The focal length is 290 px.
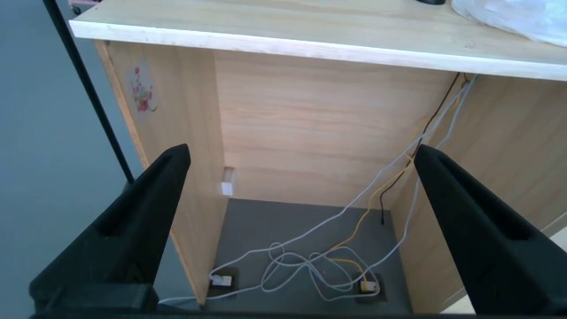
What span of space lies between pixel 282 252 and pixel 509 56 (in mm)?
978

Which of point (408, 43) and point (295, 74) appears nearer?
point (408, 43)

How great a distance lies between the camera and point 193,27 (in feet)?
1.012

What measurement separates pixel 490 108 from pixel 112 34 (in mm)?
837

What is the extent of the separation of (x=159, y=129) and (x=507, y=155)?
2.505 ft

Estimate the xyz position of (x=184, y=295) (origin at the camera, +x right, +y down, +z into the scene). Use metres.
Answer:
(-0.320, 0.424, 0.950)

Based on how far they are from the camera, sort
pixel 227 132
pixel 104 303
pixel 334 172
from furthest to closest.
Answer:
1. pixel 334 172
2. pixel 227 132
3. pixel 104 303

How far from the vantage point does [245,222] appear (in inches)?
47.90

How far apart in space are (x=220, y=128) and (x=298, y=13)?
686 millimetres

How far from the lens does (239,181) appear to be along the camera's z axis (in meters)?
1.204

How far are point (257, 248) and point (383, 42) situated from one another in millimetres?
974

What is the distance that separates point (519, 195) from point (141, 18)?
0.785 m

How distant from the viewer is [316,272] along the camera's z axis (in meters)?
1.101

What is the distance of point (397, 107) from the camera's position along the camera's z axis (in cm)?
92.7

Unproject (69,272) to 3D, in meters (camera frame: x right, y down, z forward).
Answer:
(-0.051, 0.025, 0.069)

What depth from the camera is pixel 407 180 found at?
1129 millimetres

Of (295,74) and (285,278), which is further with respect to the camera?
(285,278)

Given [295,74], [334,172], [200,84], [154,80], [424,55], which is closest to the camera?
[424,55]

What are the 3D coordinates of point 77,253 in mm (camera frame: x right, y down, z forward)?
(-53, 22, 74)

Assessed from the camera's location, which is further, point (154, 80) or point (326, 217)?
point (326, 217)

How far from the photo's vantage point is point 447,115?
2.936 ft

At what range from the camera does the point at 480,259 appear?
0.089 meters

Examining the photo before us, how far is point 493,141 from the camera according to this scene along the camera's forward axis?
725mm
